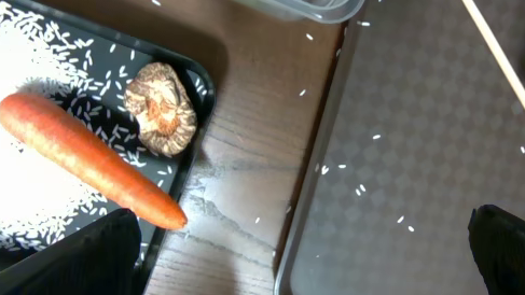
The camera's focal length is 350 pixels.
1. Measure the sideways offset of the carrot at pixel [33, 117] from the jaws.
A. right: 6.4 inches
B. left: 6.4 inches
B
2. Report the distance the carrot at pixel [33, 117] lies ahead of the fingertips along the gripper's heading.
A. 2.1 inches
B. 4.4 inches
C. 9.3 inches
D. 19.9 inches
B
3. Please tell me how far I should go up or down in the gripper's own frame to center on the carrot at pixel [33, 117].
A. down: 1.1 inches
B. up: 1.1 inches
A
